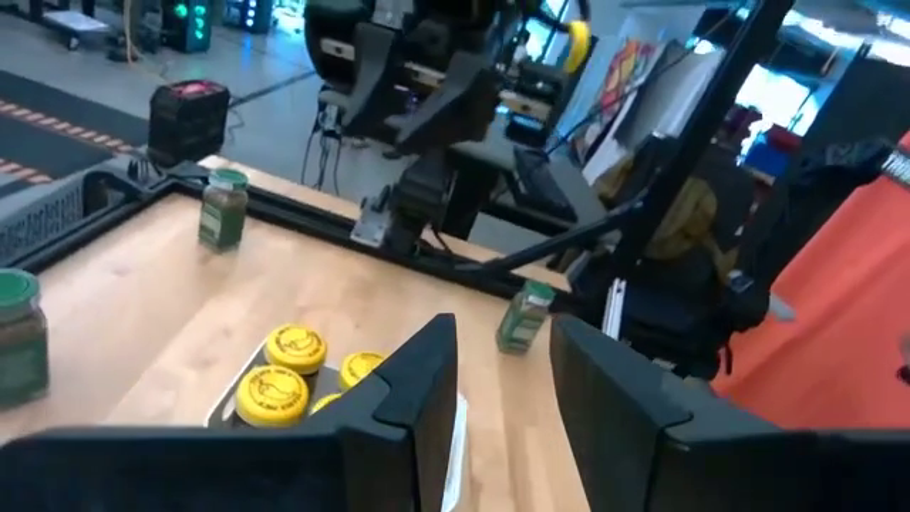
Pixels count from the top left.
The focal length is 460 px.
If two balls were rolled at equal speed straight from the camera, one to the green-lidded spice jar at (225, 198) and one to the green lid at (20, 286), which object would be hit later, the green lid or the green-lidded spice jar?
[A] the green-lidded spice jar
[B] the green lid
A

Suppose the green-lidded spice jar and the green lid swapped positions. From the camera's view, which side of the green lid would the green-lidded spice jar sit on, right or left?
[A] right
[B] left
B

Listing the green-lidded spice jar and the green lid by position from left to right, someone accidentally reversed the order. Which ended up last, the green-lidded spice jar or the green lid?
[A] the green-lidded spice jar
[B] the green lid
B

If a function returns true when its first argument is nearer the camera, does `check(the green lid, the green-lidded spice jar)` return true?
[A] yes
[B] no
A

